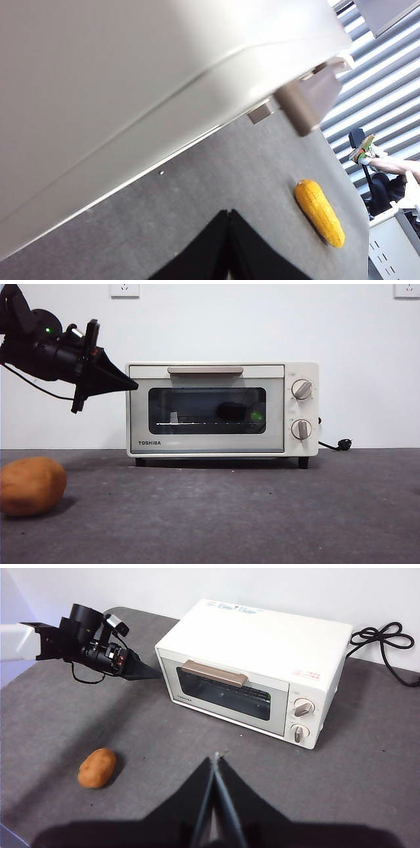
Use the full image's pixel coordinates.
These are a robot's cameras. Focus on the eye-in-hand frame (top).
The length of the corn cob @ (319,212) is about 13.4 cm.
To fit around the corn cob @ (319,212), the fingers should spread 4.6 cm.
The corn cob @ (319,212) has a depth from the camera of 57.8 cm.
